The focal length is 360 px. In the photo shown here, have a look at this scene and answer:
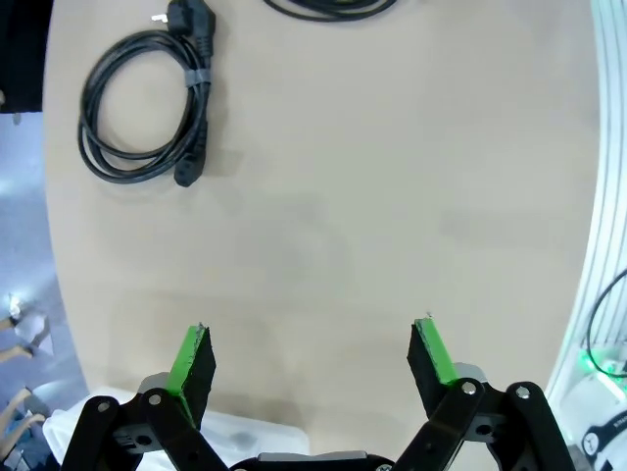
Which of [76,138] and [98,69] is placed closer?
[98,69]

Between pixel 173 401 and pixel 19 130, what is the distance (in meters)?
1.970

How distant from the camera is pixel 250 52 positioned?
0.276 m

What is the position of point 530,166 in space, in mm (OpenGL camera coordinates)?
(194, 67, -272)

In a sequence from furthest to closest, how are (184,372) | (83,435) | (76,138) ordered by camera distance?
(76,138) → (184,372) → (83,435)

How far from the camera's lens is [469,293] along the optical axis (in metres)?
0.309

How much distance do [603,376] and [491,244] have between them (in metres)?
0.431

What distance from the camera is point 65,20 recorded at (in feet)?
0.916

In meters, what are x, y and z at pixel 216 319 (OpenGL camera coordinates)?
(-0.098, -0.079, -0.346)

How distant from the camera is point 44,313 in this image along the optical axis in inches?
61.30

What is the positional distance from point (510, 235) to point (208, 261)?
0.935 feet

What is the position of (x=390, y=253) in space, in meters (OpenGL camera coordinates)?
(0.068, -0.011, -0.308)

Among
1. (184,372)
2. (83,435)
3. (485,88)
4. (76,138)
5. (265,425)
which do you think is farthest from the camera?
(265,425)

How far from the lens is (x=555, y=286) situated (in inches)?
11.65

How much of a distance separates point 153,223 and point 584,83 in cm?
44.4

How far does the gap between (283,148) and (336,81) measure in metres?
0.072

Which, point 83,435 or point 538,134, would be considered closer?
point 83,435

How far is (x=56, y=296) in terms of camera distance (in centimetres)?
150.8

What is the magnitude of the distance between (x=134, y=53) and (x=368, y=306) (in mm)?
333

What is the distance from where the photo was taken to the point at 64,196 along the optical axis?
33.4cm

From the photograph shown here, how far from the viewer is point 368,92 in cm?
27.5

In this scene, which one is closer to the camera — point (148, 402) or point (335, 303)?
point (148, 402)

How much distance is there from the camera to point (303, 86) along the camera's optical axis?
0.280m
